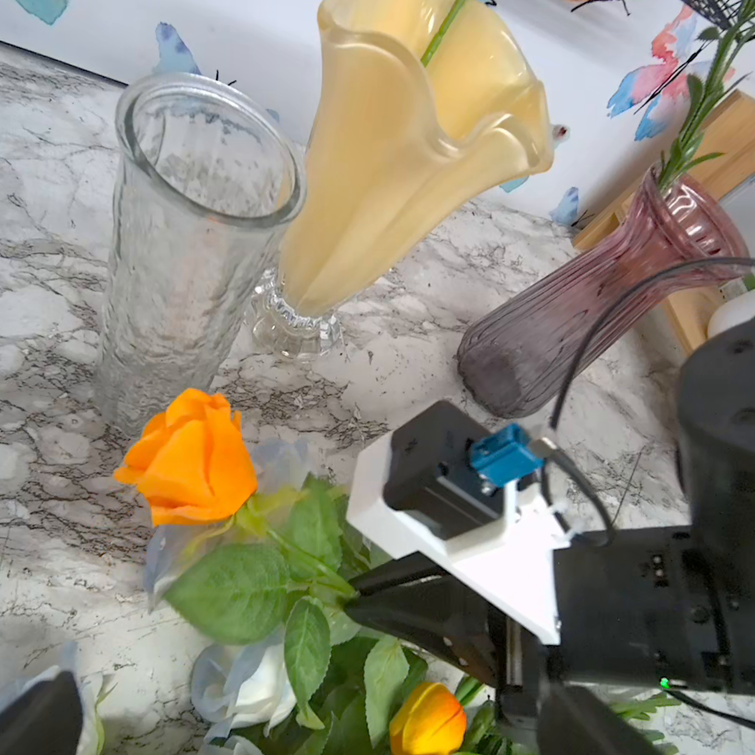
How far does the purple vase near (520, 344) sit to either side of the jaws?
Answer: 182 mm right.
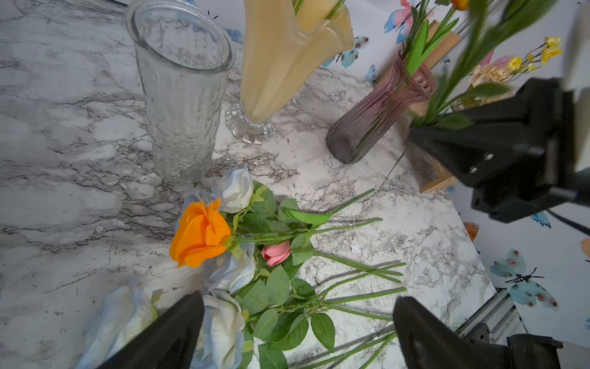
How far does the orange bloom near (203, 232) sit to either side of the jaws?
Answer: 81 mm left.
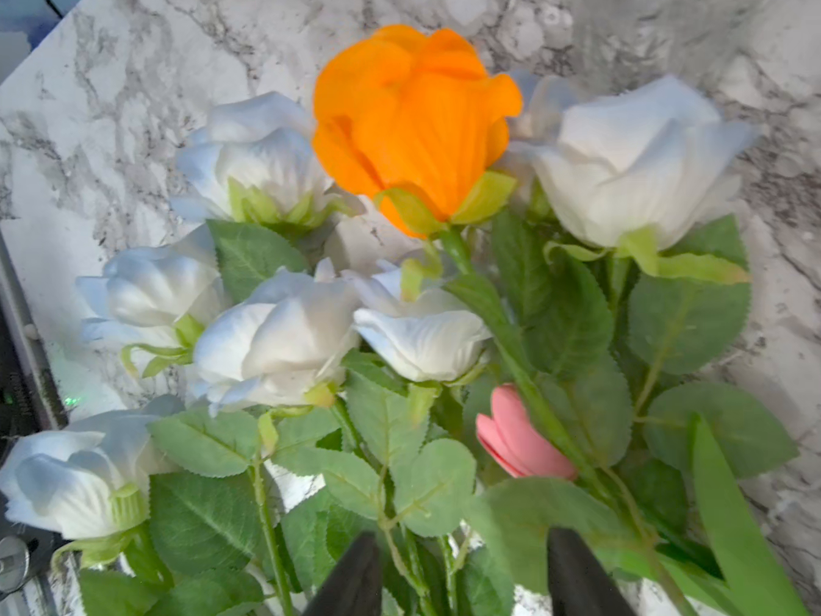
How far does the pink tulip bud near (522, 451) sit to either side of the jaws?
Answer: 24 mm right.
